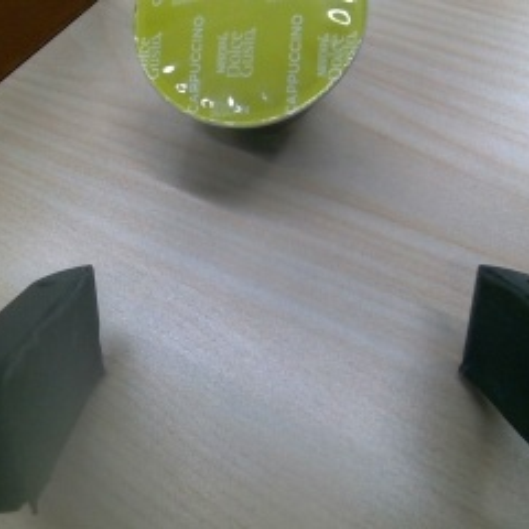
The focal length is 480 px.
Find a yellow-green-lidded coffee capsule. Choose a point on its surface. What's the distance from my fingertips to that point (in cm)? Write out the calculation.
Where the fingertips would meet: at (279, 292), depth ~ 11.2 cm
Yellow-green-lidded coffee capsule: at (243, 60), depth ~ 10.3 cm
Forward = object depth - fingertip depth = 10.3 - 11.2 = -0.9 cm
Right of the fingertips ~ -0.8 cm
Down from the fingertips ~ -5.0 cm
Total distance = sqrt(forward**2 + right**2 + down**2) = sqrt((-0.9)**2 + (-0.8)**2 + (-5.0)**2) = 5.1 cm
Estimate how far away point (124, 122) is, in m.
0.138
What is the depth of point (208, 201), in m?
0.125
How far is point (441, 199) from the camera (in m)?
0.124
